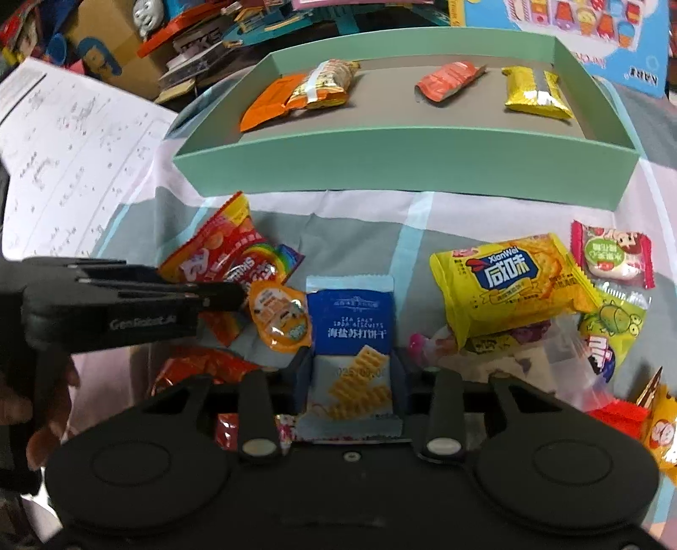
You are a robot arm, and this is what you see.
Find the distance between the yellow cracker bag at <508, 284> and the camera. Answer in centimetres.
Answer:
Somewhere near 14.9 cm.
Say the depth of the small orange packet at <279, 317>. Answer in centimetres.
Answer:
Somewhere near 18.7 cm.
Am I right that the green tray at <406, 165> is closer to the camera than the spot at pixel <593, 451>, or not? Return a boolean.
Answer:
False
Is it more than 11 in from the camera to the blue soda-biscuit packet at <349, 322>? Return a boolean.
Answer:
False
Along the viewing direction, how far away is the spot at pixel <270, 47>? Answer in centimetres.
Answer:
Maybe 49.9 cm.
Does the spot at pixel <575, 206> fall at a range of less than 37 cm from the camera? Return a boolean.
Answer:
True
